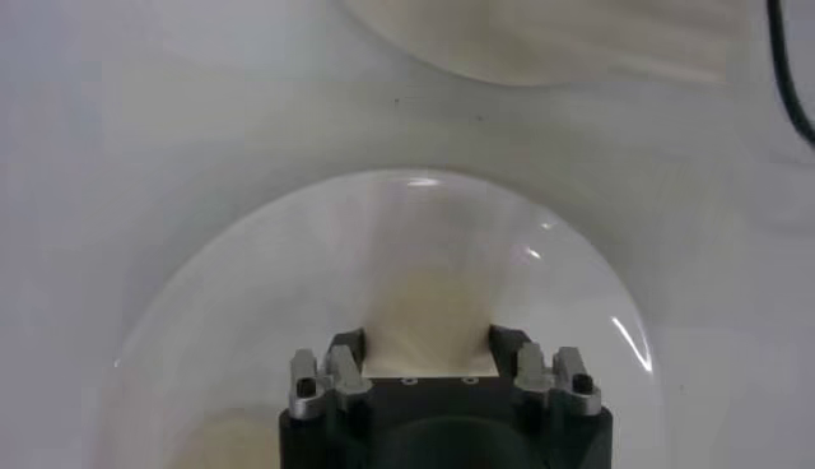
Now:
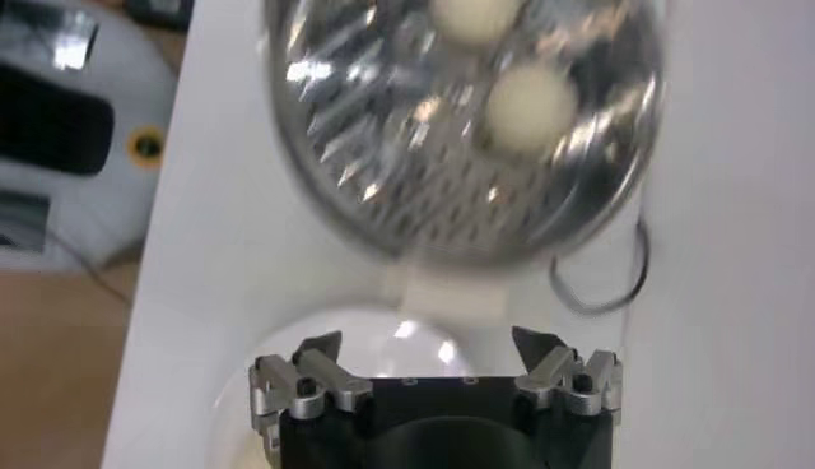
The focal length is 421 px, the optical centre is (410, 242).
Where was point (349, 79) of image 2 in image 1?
out of view
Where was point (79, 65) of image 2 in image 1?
out of view
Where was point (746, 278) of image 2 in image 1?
out of view
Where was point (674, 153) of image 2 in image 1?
out of view
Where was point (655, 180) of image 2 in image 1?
out of view
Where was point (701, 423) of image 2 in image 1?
out of view
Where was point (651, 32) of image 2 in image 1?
out of view
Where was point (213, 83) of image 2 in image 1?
out of view
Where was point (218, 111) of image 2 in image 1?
out of view
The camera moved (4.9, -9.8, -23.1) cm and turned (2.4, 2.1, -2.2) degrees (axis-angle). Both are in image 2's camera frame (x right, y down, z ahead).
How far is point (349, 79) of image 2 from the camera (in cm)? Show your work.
Match in image 1: out of view, so can't triangulate
Depth ≈ 33.5 cm
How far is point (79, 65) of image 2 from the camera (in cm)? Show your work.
Match in image 1: out of view, so can't triangulate
Depth ≈ 84.4 cm
